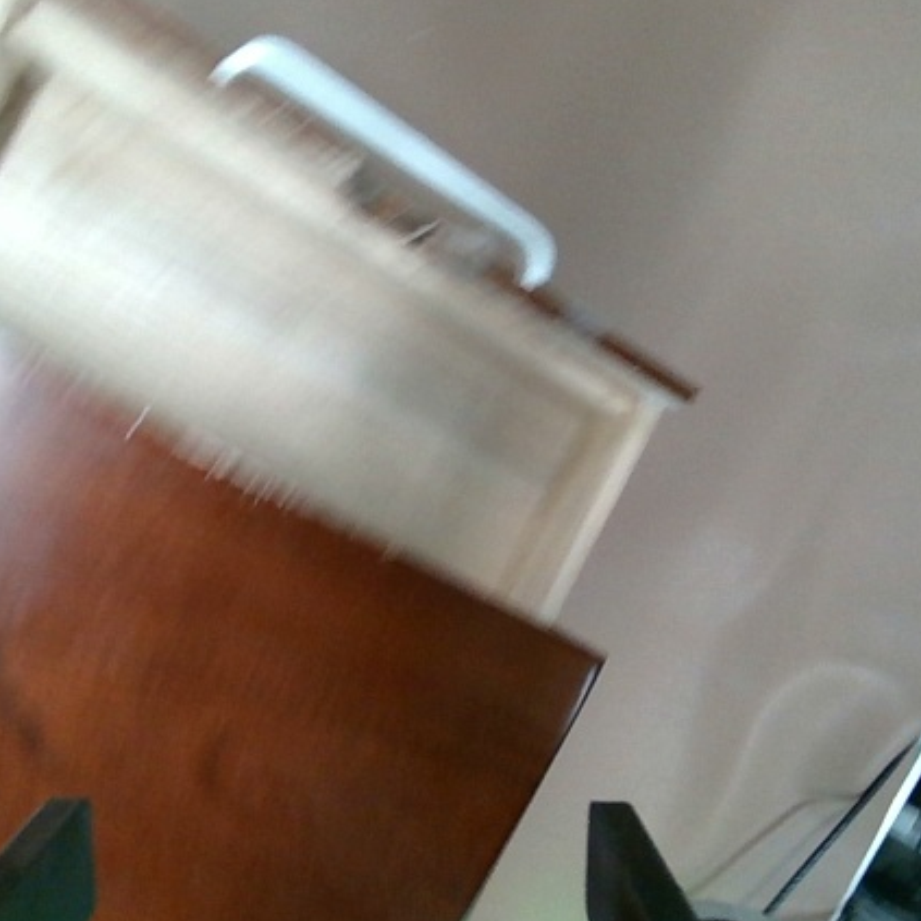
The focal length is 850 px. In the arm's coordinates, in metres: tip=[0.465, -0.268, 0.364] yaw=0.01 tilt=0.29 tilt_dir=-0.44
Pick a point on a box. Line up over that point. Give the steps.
Box: pixel (120, 660)
Spot straight below the gripper: (244, 600)
Offset right in the picture: about -0.046 m
Offset up in the picture: about -0.018 m
Picture right, in the arm's axes = (cos(yaw), sin(yaw)) = (cos(0.01), sin(0.01)) = (1.000, 0.010)
Picture up, in the arm's axes = (-sin(yaw), cos(yaw)) = (-0.010, 1.000)
Move = offset right * picture right + offset up * picture up = -0.046 * (1.000, 0.010) + (-0.018) * (-0.010, 1.000) = (-0.046, -0.018) m
Goal = tip + move = (0.465, -0.268) + (-0.046, -0.018) = (0.419, -0.286) m
Length of the move = sqrt((-0.046)^2 + (-0.018)^2) = 0.049 m
Lined up to begin with (within 0.02 m)? 0.049 >= 0.02, so no
